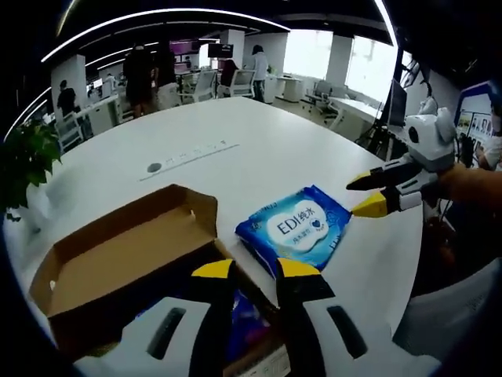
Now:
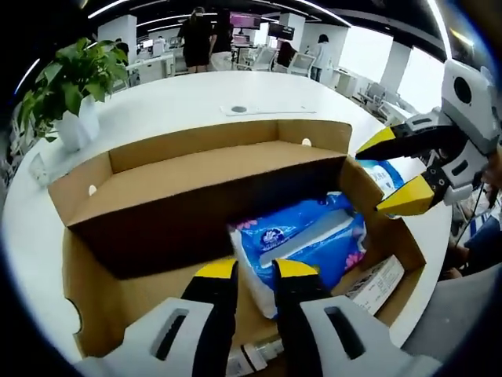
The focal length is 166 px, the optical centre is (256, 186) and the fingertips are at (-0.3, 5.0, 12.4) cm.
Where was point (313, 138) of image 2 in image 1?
[195, 211]
